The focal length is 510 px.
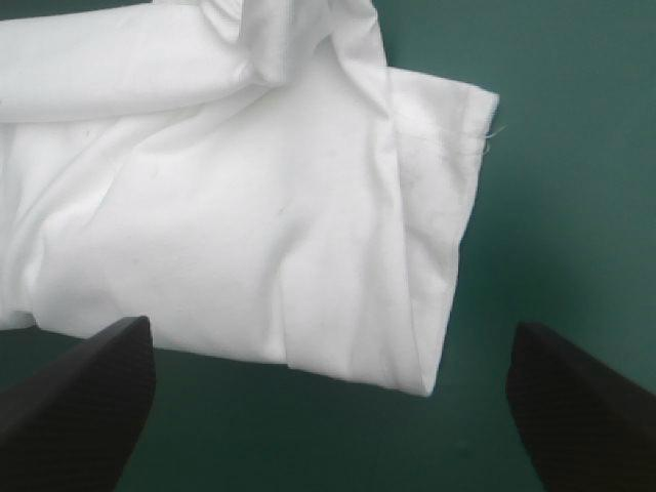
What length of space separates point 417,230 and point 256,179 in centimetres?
6.7

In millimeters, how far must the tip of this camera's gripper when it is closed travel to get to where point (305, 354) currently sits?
76

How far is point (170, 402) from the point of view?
0.235 metres

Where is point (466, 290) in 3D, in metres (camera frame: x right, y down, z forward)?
(0.053, 0.026, 0.194)

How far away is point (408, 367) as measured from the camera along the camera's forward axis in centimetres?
18.5

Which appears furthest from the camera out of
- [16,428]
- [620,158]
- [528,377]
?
[620,158]

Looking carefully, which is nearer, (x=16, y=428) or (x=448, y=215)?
(x=16, y=428)

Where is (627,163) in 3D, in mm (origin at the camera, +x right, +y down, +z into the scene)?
(105, -20, 178)

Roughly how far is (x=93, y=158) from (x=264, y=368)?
0.114m

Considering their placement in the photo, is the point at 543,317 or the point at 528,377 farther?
the point at 543,317

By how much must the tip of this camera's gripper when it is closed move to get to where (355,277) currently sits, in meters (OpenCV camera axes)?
(0.009, -0.011, 0.070)

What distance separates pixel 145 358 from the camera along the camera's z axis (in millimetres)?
116

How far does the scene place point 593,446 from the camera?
0.088 meters

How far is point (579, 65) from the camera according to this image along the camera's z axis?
182 millimetres

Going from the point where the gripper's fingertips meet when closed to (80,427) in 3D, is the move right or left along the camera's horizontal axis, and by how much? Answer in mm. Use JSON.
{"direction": "left", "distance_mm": 45}

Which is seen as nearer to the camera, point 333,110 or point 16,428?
point 16,428

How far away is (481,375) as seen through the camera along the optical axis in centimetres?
19.3

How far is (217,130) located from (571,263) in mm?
145

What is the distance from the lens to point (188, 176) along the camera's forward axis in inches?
8.21

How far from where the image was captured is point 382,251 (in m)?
0.188

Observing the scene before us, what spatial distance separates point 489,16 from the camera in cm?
19.1

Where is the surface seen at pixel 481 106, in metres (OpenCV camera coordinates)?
(0.056, -0.043, 0.186)

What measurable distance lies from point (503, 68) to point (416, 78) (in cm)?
3.2

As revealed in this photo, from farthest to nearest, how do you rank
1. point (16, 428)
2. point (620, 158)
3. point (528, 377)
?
point (620, 158)
point (528, 377)
point (16, 428)

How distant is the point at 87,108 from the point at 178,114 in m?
0.037

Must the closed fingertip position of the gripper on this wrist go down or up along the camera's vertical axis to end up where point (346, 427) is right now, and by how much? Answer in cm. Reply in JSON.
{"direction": "down", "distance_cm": 5.3}

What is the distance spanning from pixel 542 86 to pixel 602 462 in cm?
13.8
